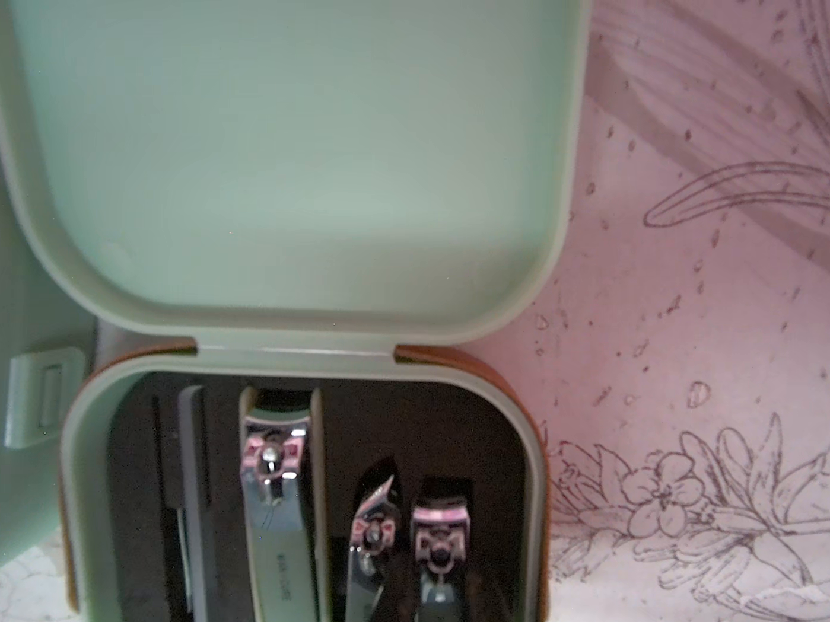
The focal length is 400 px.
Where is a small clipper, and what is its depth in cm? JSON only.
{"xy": [275, 448], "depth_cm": 8.8}
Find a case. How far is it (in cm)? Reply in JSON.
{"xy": [291, 176], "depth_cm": 8.2}
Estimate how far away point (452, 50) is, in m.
0.08
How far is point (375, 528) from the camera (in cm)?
9.3
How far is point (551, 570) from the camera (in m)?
0.11
